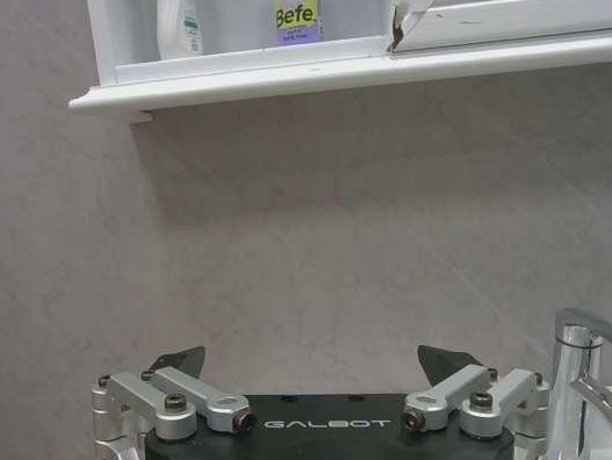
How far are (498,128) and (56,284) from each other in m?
0.556

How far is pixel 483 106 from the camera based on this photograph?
1.660 feet

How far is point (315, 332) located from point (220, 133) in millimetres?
262

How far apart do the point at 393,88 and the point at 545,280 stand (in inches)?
11.11

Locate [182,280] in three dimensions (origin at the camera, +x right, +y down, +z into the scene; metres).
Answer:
(-0.150, 0.062, 0.550)

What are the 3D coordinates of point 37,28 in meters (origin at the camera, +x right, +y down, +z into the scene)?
(-0.303, -0.228, 0.508)

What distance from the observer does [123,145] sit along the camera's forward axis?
1.724 ft

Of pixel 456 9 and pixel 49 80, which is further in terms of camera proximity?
pixel 49 80

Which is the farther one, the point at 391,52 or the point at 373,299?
the point at 373,299

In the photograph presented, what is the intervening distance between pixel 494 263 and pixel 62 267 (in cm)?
52.2

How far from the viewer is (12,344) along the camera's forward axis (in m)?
0.571

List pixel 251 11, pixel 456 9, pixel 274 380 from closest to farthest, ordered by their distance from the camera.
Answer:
pixel 456 9 → pixel 251 11 → pixel 274 380

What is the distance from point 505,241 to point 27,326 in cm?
60.1

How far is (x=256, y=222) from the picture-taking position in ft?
1.756

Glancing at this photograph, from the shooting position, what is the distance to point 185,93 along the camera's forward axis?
1.310ft

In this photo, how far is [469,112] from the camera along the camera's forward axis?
507 millimetres

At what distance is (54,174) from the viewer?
21.02 inches

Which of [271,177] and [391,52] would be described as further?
[271,177]

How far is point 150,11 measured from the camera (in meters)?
0.489

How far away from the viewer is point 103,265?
550 millimetres

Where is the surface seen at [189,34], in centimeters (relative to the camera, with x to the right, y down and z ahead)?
(-11.2, -18.7, 43.9)

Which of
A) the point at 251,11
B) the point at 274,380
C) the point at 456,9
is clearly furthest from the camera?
the point at 274,380

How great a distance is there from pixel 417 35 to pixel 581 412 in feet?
1.327
